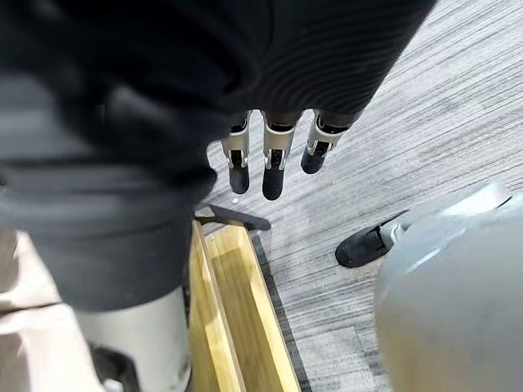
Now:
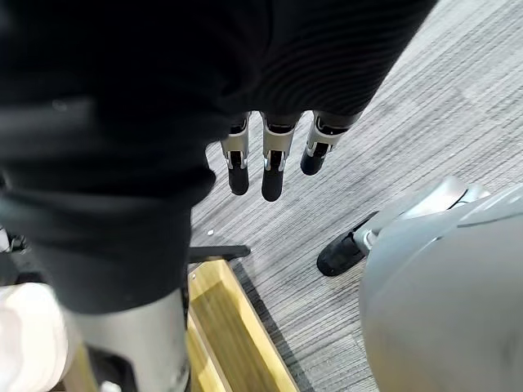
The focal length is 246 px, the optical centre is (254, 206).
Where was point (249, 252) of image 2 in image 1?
[269, 227]
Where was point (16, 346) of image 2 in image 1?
hidden
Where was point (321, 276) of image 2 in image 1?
[336, 265]
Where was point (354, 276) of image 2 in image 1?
[370, 271]
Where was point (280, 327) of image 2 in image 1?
[285, 305]
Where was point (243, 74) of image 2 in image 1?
on the gripper
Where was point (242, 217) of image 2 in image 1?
hidden
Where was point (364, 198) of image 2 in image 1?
[400, 196]
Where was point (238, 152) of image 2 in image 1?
on the gripper
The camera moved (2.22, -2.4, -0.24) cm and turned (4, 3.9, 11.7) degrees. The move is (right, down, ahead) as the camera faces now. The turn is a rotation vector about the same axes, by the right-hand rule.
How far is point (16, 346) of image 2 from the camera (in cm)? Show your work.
Same point in image 1: hidden, so can't triangulate
Estimated depth ≈ 18.8 cm
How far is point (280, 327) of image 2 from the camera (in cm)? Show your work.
Same point in image 1: (285, 305)
Lens distortion: small
Corrected for the turn = (285, 305) rotated by (-4, -3.9, -11.7) degrees = (290, 318)
Shift in x = 290 − 280 = 10 px
Pixels from centre = 290 − 254 = 36 px
Depth = (focal length × move right − pixels from centre × move ahead) / shift = (246 × 2.22 − 36 × (-0.24)) / 10 = (546.12 − (-8.64)) / 10 = 554.76 / 10 = 55.5 cm
